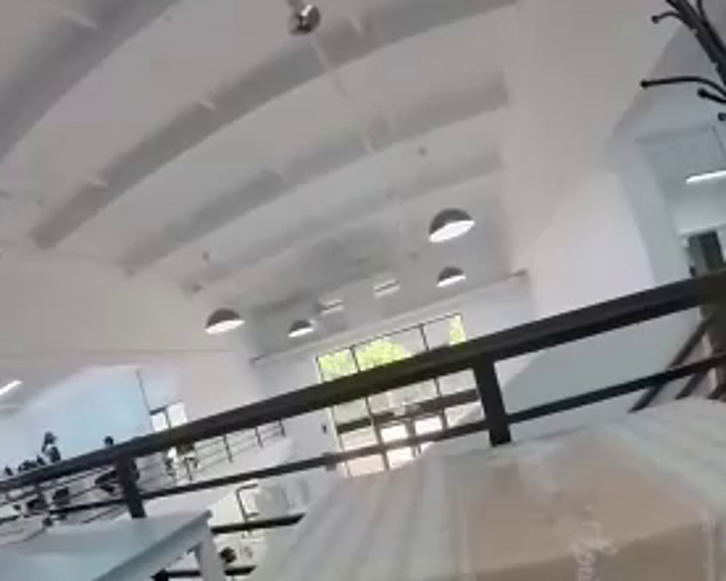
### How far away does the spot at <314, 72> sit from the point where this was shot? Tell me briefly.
It's about 354 centimeters away.

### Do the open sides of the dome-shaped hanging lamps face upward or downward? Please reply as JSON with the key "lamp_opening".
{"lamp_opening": "downward"}

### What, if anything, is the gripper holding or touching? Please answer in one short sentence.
No gripper is visible in the photo, and nothing can be seen being held.

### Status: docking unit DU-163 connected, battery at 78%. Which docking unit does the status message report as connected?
DU-163

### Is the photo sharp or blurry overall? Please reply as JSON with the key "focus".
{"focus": "blurry"}

